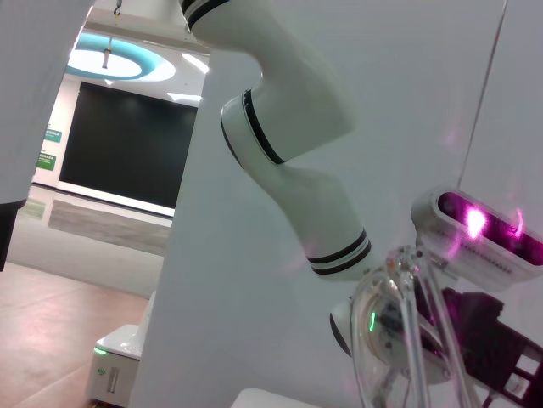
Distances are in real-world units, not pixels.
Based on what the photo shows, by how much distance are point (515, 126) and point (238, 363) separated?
0.524m

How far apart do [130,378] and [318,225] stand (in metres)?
2.115

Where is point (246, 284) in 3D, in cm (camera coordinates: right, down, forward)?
(-4.6, 11.9, 77.8)

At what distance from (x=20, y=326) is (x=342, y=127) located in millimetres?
3191

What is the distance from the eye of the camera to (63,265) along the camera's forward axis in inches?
184.41

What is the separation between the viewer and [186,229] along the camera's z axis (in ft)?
2.599

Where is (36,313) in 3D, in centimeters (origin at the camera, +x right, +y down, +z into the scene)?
(-156.4, 69.5, 336.7)

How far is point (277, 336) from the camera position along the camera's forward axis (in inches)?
30.44

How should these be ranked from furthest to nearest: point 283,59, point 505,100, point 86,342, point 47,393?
1. point 86,342
2. point 47,393
3. point 505,100
4. point 283,59

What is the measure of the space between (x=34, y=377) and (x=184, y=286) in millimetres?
2096

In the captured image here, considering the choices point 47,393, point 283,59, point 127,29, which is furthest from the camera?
point 127,29

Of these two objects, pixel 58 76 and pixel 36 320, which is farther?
pixel 36 320

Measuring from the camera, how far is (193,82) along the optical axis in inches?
221.70

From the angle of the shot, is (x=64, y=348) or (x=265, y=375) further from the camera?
(x=64, y=348)

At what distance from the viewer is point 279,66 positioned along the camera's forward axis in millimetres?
383

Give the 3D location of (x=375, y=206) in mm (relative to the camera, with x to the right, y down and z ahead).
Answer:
(142, 0, 743)

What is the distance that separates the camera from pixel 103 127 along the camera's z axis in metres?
6.504

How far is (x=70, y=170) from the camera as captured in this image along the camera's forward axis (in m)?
6.657

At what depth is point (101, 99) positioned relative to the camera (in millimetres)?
6477

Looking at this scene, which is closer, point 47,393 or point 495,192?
point 495,192

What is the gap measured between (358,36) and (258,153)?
394mm

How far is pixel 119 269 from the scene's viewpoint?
493.7cm

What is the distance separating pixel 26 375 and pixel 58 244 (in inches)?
116.19
